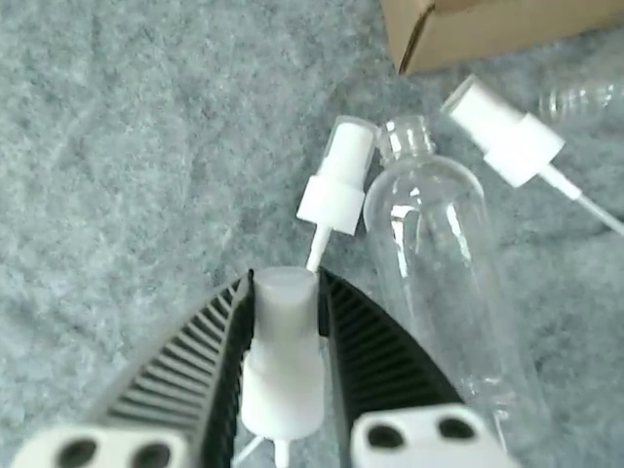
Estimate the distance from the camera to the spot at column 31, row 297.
7.1 inches
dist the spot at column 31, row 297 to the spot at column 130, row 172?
2.6 inches
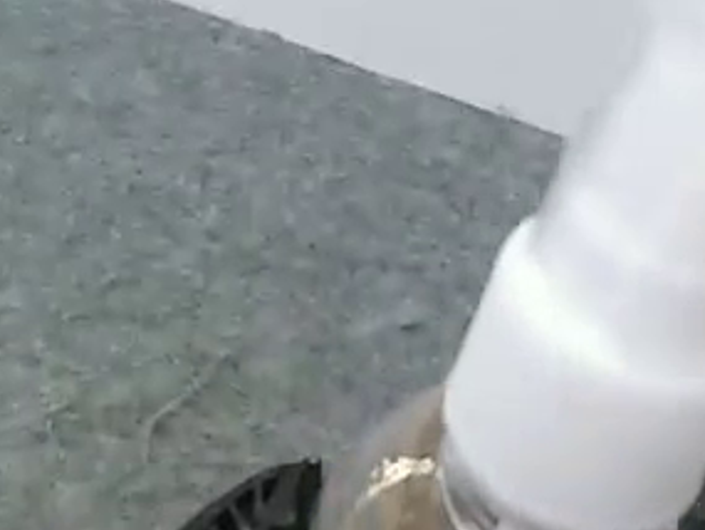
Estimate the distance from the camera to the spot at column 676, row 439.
4.2 inches
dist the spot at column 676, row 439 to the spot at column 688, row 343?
0.4 inches
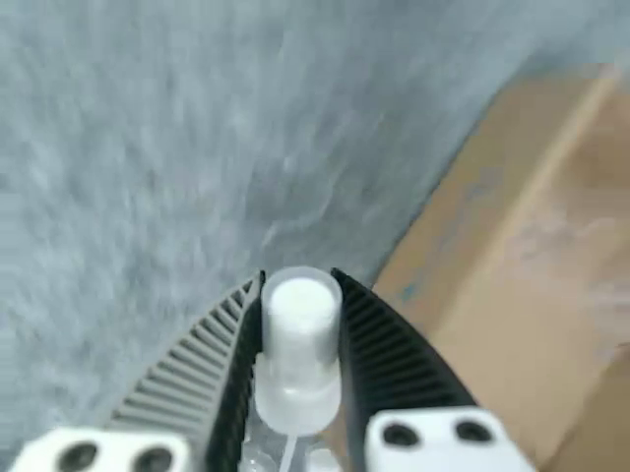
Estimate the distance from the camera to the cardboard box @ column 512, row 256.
8.1 inches
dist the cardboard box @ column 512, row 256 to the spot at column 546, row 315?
1.5 inches
